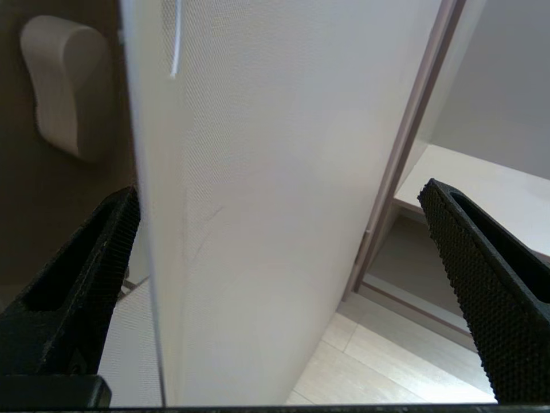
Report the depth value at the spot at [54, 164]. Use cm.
I'd estimate 11.7 cm.

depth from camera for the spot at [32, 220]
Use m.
Its depth is about 0.118 m.

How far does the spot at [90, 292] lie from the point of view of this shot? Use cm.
The spot at [90, 292] sits about 7.9 cm away.

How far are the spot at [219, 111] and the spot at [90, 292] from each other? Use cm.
Best guess: 15.9 cm.

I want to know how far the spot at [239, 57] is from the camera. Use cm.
Around 21.7 cm.

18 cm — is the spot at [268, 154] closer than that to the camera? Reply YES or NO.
NO

